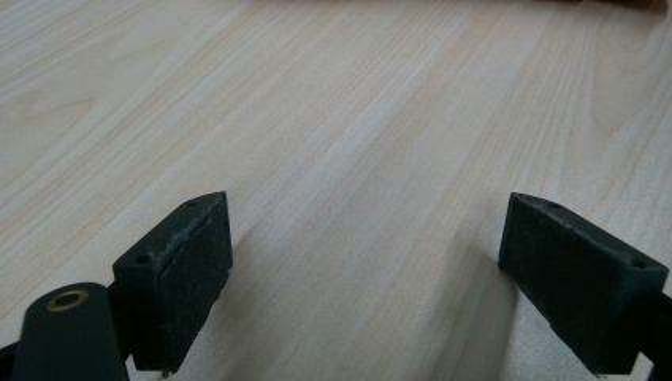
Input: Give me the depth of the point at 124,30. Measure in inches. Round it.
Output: Approx. 6 inches.
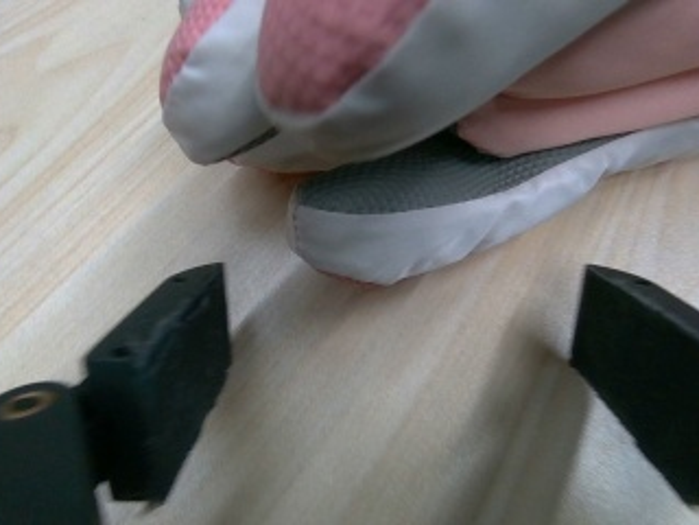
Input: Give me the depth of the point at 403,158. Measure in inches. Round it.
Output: Approx. 4 inches.
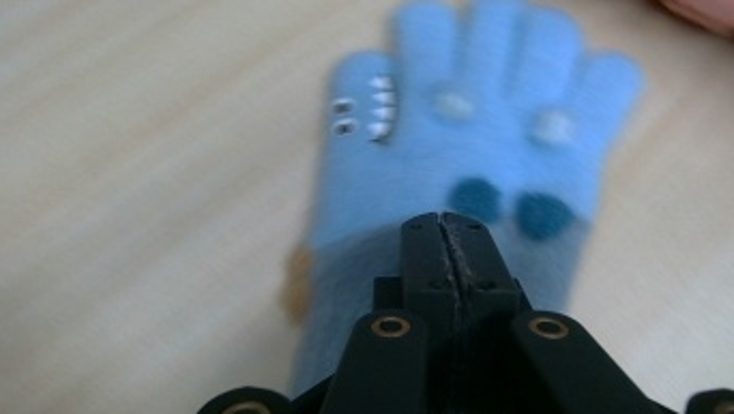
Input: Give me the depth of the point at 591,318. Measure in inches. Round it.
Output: Approx. 5 inches.
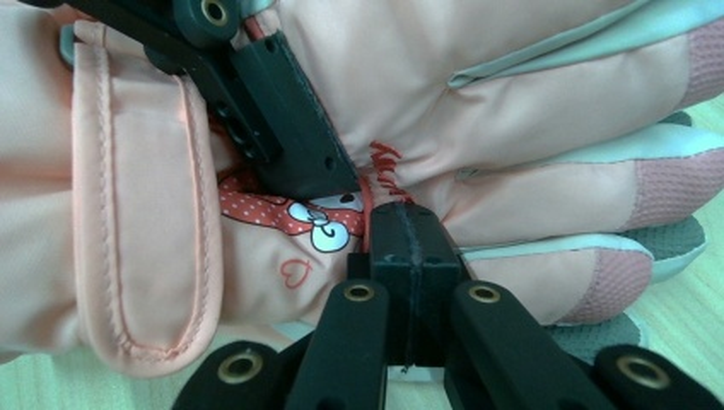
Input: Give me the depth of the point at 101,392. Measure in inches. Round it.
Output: Approx. 5 inches.
